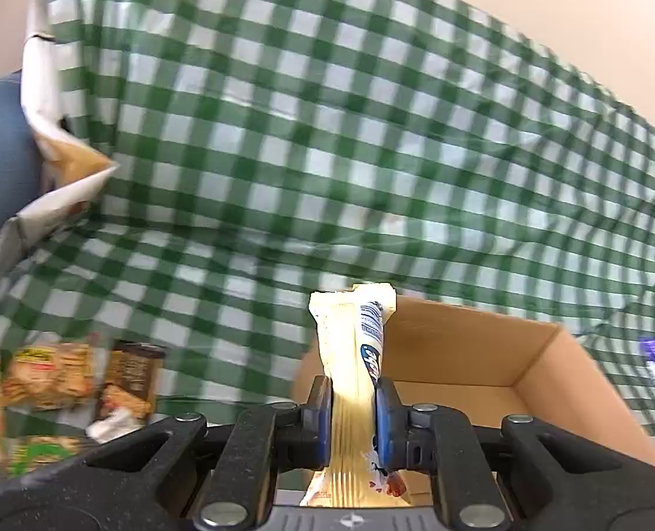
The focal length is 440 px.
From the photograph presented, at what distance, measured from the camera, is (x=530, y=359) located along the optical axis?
1.537ft

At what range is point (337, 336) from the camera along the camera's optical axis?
150mm

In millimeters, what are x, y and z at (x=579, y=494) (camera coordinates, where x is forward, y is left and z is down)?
(56, -41, 38)

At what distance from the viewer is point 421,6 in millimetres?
524

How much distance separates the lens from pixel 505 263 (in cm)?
66.1

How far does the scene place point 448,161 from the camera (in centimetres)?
59.1

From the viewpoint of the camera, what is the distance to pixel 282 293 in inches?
21.28

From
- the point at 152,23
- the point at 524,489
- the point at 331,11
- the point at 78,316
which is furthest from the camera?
the point at 331,11

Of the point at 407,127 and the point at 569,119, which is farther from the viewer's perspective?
the point at 569,119

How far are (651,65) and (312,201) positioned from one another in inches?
33.67

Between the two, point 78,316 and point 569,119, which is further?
point 569,119

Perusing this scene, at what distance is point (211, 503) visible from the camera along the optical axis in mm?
61

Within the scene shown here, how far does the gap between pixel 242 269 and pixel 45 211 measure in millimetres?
265

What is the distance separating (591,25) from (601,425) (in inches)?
29.90

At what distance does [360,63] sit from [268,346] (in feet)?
1.21

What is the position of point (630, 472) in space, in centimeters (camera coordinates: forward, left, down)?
(5.9, -5.4, 3.7)

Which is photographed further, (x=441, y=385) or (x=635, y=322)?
(x=635, y=322)

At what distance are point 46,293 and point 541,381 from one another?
55.0cm

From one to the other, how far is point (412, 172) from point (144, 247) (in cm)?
36.8

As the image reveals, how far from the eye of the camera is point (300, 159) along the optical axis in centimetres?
53.0

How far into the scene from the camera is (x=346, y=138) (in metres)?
0.55

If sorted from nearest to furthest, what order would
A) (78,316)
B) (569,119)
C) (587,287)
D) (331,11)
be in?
(78,316) → (331,11) → (569,119) → (587,287)

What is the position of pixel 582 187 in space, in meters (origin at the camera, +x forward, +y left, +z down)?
(0.663, -0.439, -0.140)
